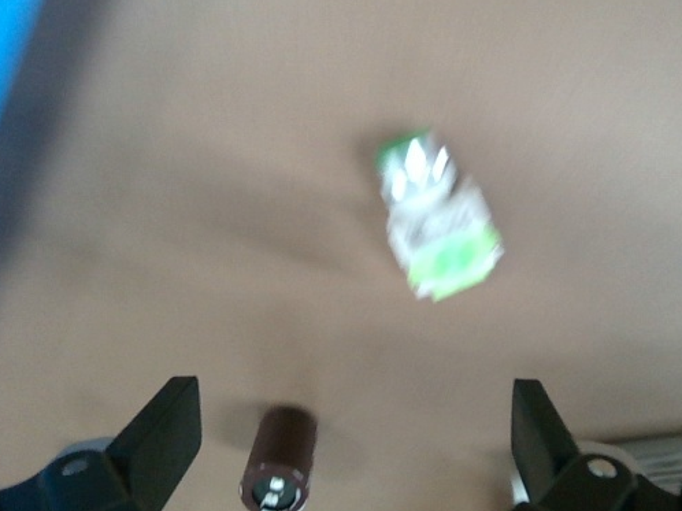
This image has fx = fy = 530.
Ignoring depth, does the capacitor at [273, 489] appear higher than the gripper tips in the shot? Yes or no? no
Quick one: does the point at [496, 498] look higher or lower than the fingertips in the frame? lower
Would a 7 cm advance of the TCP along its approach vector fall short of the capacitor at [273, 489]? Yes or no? no
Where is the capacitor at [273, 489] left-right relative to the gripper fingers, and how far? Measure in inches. 1.5 in to the left
